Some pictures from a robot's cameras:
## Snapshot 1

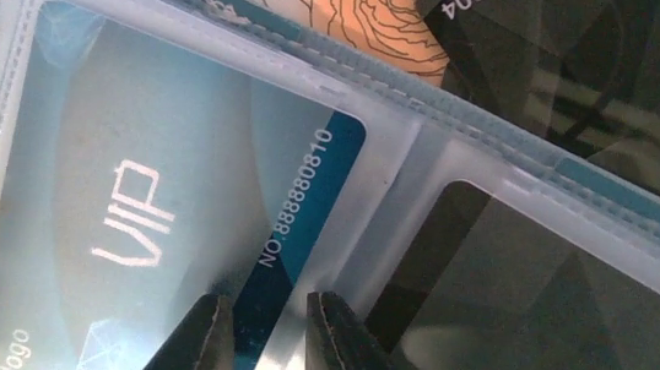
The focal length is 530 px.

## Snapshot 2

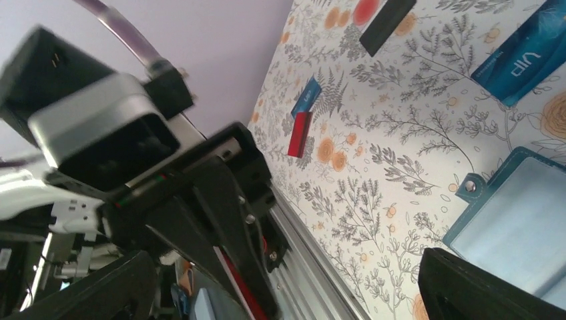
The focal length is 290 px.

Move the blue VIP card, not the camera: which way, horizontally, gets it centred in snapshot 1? right
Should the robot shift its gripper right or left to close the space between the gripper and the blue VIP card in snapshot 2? right
